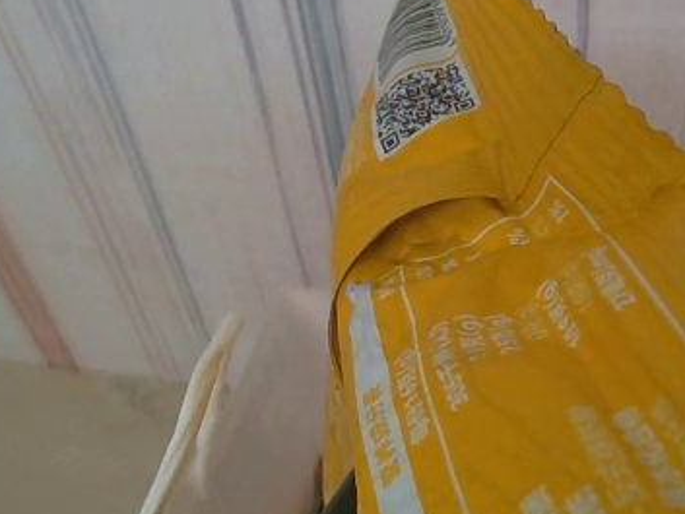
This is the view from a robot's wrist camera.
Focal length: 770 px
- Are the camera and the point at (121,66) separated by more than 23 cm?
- Yes.
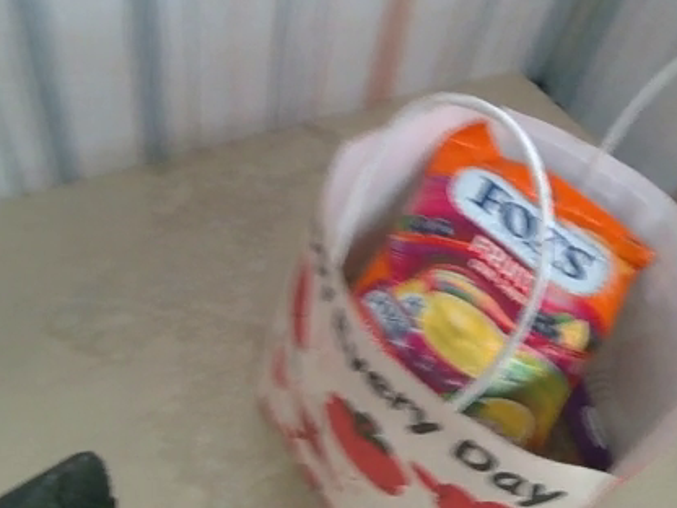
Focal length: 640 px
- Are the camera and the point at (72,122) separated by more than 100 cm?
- No.
